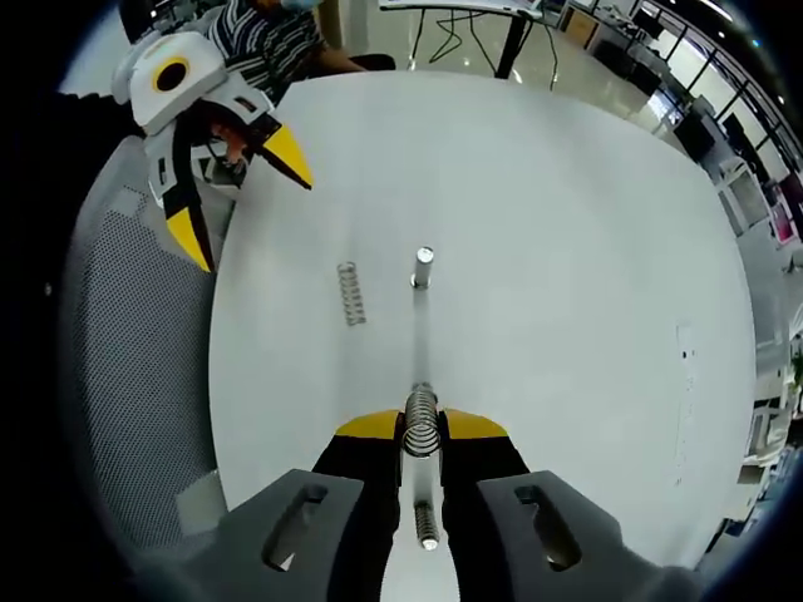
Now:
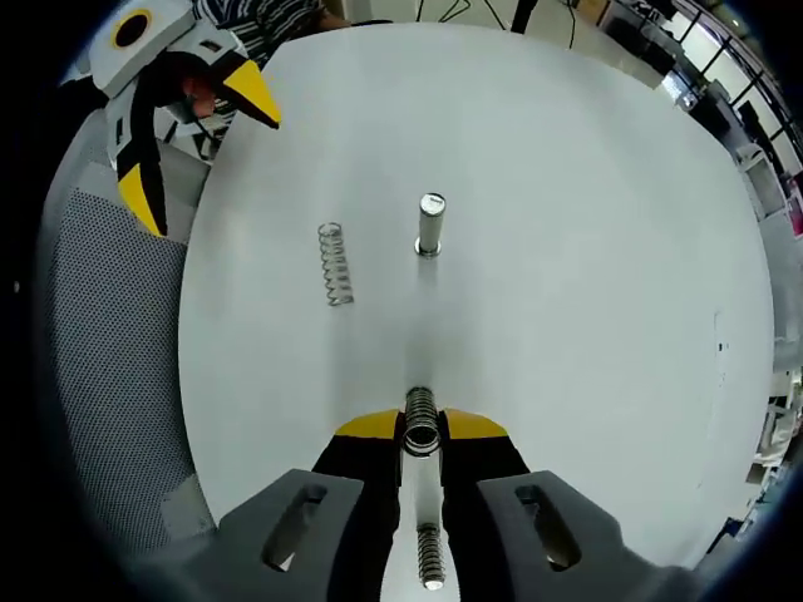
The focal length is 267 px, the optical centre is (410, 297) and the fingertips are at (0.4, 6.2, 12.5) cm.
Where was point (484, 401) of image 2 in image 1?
[481, 404]
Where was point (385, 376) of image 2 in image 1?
[390, 380]
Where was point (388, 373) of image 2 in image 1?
[392, 377]
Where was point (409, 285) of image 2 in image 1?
[407, 311]
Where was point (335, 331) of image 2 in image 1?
[349, 346]
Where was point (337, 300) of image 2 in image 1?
[353, 320]
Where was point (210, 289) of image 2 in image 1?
[240, 310]
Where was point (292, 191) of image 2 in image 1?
[312, 231]
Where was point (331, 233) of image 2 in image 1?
[348, 270]
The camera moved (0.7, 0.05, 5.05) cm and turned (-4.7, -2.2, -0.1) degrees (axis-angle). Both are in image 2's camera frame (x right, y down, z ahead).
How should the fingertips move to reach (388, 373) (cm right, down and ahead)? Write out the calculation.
Match in image 1: (392, 377)
Lens distortion: small
Corrected for the turn = (392, 377) rotated by (4.7, 2.2, 0.1) degrees = (402, 354)
Parallax in y = 354 - 373 = -19 px
Pixels from centre = 354 - 297 = 57 px
Depth = (focal length * move down - pixels from centre * move ahead) / parallax = (267 * 0.05 - 57 * 5.05) / (-19) = (13.35 - 287.85) / (-19) = -274.5 / (-19) = 14.4 cm
Right of the camera ~ -1.3 cm
Down from the camera ~ 4.3 cm
From the fingertips = (right, down, depth) - fingertips = (-1.3, 4.3, 14.4) - (0.4, 6.2, 12.5) = (-1.7, -1.9, 1.9) cm
Between the fingers? no
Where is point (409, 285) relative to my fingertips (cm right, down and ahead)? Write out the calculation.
Match in image 1: (407, 311)
Lens distortion: small
Corrected for the turn = (407, 311) rotated by (4.7, 2.2, 0.1) degrees = (417, 289)
Parallax in x = 417 - 409 = 8 px, too small to triangulate
Depth by eye ~ 16.2 cm
Right of the camera = (x - centre x) * depth / focal length = (409 - 410) * 16.2 / 267 = -0.1 cm
Down from the camera = (y - centre y) * depth / focal length = (285 - 297) * 16.2 / 267 = -0.7 cm
From the fingertips = (right, down, depth) - fingertips = (-0.1, -0.7, 16.2) - (0.4, 6.2, 12.5) = (-0.5, -6.9, 3.7) cm
Between the fingers? no
